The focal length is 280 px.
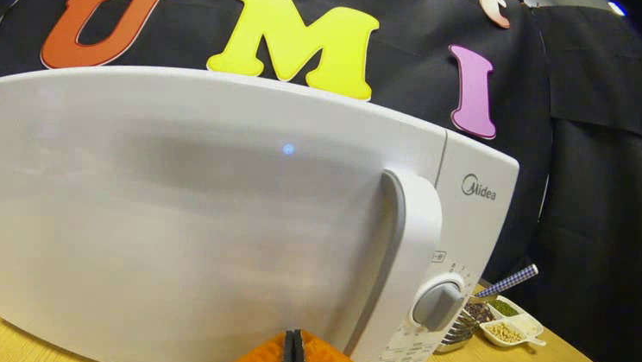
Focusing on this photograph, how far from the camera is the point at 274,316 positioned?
0.138 m

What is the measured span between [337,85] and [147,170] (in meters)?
0.537

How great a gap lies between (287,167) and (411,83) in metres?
0.610

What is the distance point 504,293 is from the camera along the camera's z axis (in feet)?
2.605

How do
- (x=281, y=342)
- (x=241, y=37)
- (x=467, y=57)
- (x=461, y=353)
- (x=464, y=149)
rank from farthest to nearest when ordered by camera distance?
(x=467, y=57) → (x=241, y=37) → (x=461, y=353) → (x=464, y=149) → (x=281, y=342)

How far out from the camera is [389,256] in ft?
0.375

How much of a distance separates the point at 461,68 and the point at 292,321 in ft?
2.599

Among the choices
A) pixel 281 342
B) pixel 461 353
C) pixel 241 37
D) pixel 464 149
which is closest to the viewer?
pixel 281 342

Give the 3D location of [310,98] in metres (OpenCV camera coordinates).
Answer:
(-0.004, -0.043, 0.121)

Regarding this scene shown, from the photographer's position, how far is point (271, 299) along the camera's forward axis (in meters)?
0.135

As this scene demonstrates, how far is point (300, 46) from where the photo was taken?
1.799ft

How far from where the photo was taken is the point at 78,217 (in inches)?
4.09

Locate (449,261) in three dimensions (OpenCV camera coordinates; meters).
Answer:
(0.083, 0.055, 0.156)

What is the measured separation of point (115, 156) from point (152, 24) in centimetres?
57.5

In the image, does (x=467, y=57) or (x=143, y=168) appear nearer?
(x=143, y=168)

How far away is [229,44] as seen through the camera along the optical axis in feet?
1.645

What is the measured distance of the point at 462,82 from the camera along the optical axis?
64.3 cm

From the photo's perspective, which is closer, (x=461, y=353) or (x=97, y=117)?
(x=97, y=117)

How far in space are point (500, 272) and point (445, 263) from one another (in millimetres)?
884

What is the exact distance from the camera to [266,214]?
12.6 centimetres

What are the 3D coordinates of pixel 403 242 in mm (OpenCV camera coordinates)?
(36, 29, 111)

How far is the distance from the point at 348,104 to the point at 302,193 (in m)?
0.052
